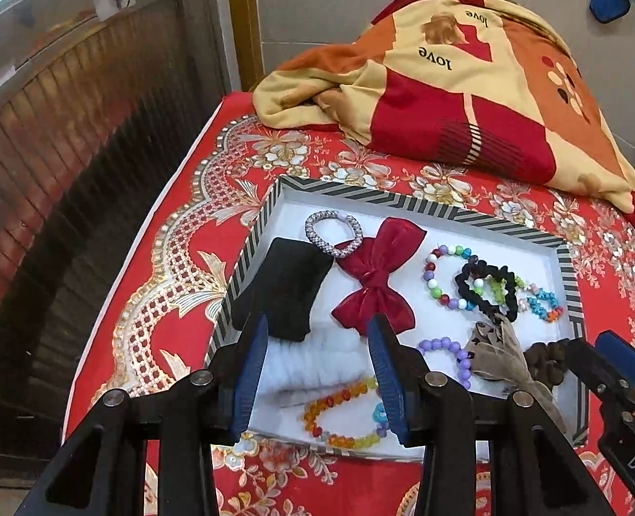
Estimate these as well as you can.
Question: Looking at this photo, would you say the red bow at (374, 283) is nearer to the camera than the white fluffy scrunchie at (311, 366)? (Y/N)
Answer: N

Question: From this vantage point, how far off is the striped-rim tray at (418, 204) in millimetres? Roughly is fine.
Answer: The depth of the striped-rim tray at (418, 204) is 282 millimeters.

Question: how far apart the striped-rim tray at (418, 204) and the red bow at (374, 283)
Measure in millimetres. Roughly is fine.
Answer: Measured in 3D, the distance from the striped-rim tray at (418, 204) to the red bow at (374, 283) is 98 millimeters.

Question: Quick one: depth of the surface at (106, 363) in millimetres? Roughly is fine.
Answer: The surface at (106, 363) is at a depth of 219 millimeters.

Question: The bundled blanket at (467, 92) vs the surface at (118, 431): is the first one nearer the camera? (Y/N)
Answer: N

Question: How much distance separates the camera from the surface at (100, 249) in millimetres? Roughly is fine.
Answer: From the lens, the surface at (100, 249) is about 352 millimeters away.

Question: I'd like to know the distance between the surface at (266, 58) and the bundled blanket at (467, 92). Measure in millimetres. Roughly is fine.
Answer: In the real scene, the surface at (266, 58) and the bundled blanket at (467, 92) are separated by 528 millimeters, point to point.

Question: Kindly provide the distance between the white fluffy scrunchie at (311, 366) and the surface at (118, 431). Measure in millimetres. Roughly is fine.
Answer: Going straight from the white fluffy scrunchie at (311, 366) to the surface at (118, 431) covers 146 millimeters.

